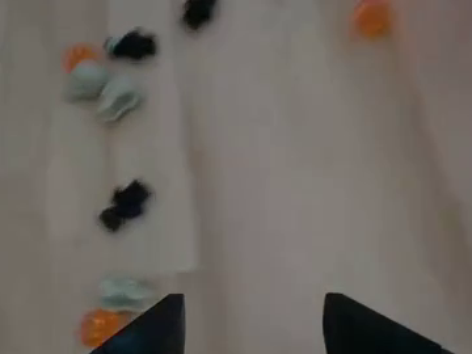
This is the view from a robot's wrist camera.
- breadth of the black trinket: 20 mm.
- the black trinket longest dimension: 34 mm.
